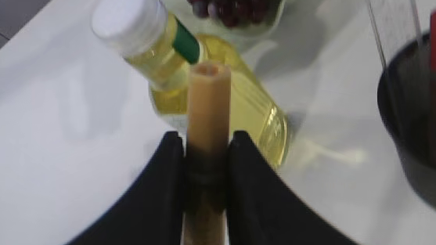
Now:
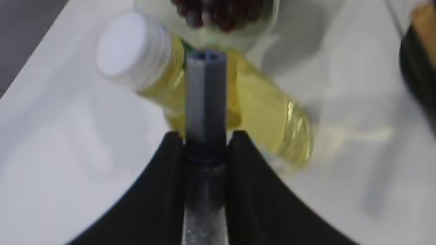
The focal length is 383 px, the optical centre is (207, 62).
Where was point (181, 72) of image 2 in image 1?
[172, 51]
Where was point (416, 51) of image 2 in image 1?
[396, 79]
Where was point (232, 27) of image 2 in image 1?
[234, 24]
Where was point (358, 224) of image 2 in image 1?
hidden
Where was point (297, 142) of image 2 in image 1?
[270, 145]
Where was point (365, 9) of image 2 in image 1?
[364, 34]
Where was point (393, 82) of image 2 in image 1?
[373, 109]
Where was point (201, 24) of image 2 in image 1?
[206, 15]
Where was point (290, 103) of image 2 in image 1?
[274, 108]
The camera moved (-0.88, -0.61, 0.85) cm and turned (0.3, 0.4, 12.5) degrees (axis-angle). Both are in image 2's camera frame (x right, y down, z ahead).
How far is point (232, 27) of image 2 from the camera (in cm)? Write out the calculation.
Match in image 1: (234, 24)
Lens distortion: small
With the camera's turn undone = (234, 24) rotated by (-0.3, -0.4, -12.5) degrees = (223, 21)
Parallax in x = 223 - 232 = -9 px, too small to triangulate
Depth by eye ~ 40.4 cm
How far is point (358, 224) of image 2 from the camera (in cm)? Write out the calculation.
Match in image 1: hidden, so can't triangulate
Depth by eye ~ 28.8 cm
